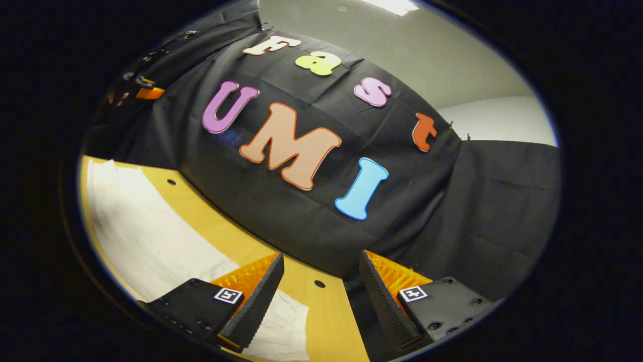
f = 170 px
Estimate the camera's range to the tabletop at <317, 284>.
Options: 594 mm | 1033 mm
594 mm
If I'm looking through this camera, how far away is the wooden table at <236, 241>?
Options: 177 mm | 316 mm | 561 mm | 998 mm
561 mm
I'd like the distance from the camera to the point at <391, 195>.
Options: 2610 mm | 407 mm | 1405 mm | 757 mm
757 mm
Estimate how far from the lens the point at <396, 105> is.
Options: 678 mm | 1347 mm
678 mm
